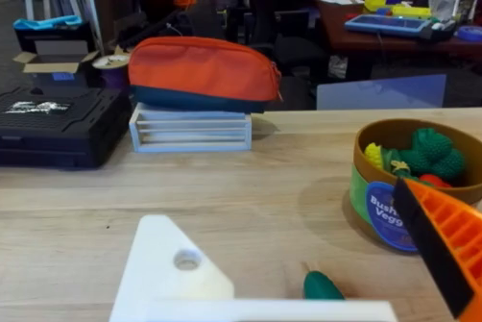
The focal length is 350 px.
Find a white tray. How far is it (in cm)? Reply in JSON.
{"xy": [191, 127], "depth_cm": 53.9}
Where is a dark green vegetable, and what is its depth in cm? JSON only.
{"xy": [323, 284], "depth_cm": 31.5}
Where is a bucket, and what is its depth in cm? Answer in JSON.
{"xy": [378, 206], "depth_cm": 35.6}
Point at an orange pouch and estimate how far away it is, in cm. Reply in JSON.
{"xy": [201, 69], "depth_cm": 51.5}
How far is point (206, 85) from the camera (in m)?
0.517
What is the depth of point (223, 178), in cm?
49.3
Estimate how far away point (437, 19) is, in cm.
149.9
